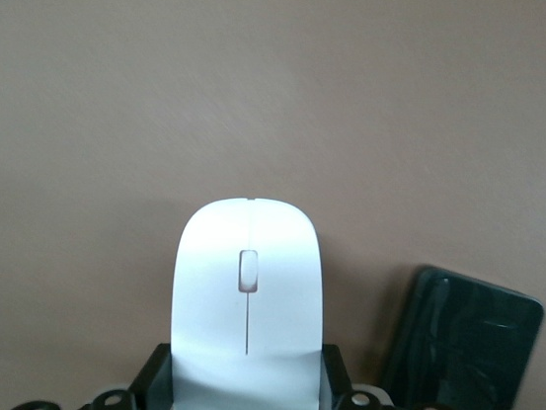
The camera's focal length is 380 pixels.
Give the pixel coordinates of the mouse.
(245, 302)
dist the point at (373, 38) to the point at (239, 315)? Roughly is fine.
17 cm
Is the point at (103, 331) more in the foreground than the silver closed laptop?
no silver closed laptop in view
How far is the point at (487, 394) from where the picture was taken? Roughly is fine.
21 cm
